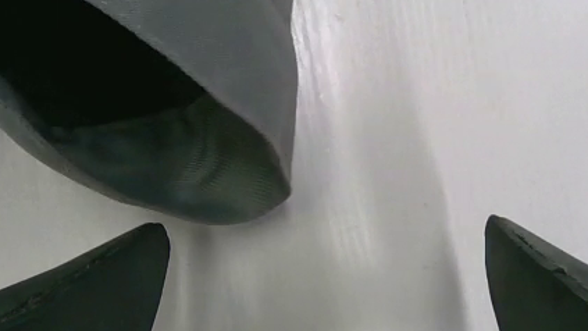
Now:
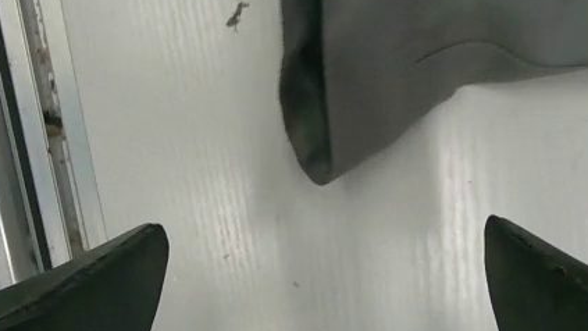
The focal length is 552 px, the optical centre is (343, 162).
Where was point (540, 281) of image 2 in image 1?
on the gripper
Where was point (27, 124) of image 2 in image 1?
out of view
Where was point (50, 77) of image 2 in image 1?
out of view
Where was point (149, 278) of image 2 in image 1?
on the gripper
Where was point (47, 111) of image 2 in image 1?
out of view
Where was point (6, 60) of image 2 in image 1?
out of view
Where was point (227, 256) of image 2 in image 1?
out of view
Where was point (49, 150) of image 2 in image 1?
out of view
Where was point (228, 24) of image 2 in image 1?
out of view
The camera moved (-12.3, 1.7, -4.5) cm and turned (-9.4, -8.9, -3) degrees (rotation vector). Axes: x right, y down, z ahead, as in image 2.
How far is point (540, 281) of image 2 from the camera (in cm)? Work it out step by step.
Match in image 1: it moves with the camera, so can't triangulate
Estimated depth ~ 10.7 cm
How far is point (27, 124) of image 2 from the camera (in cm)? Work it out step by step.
Match in image 1: out of view, so can't triangulate
Estimated depth ~ 22.4 cm
